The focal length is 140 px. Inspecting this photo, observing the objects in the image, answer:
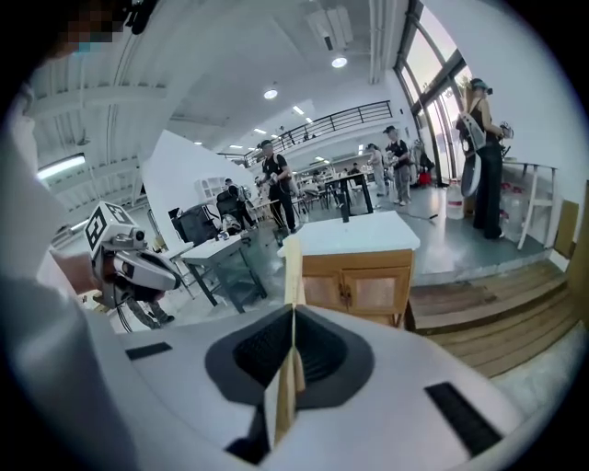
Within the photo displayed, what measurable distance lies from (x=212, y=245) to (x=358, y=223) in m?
1.351

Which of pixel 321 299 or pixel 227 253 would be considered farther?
pixel 227 253

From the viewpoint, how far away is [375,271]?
50.2cm

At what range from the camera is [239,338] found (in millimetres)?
62

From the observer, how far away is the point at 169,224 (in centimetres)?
209.1

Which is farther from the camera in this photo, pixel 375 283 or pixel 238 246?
pixel 238 246

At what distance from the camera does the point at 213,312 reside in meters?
1.423

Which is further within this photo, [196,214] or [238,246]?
[196,214]

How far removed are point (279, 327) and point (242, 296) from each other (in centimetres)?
151.3

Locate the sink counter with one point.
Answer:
[354, 234]

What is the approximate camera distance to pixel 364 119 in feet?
13.017

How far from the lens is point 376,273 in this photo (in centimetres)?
50.4

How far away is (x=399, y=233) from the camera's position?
50.0cm

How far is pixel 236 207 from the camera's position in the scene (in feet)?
8.158

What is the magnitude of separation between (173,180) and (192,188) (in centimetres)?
56.5

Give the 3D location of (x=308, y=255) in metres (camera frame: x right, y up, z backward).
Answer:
(0.055, -0.088, -0.605)

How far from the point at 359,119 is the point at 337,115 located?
0.867 meters

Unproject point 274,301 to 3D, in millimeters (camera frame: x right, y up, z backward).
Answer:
(-233, -709, -1395)
